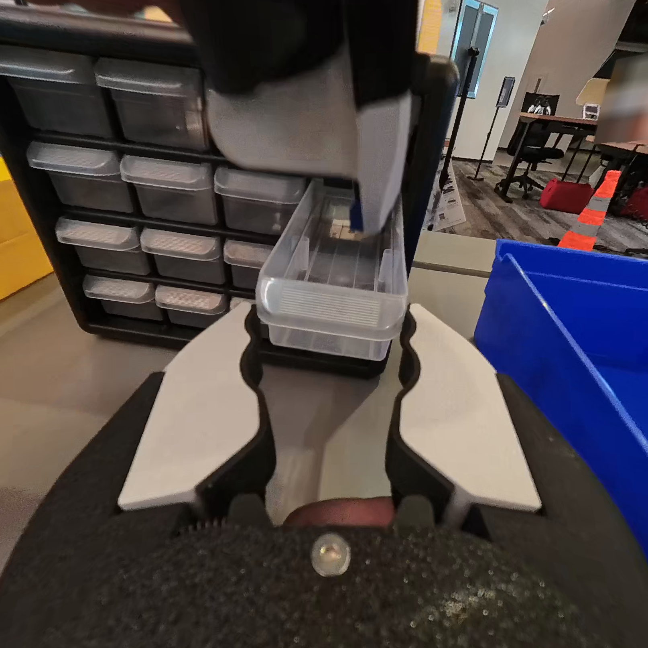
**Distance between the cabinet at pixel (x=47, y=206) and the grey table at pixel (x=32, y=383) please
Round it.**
about 13 centimetres

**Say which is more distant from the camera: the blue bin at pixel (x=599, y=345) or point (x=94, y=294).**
the blue bin at pixel (x=599, y=345)

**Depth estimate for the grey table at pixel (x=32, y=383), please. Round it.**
about 25 centimetres

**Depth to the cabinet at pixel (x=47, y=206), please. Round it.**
about 23 centimetres

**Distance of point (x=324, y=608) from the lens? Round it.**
about 4 centimetres

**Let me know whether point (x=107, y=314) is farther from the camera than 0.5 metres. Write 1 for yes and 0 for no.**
0

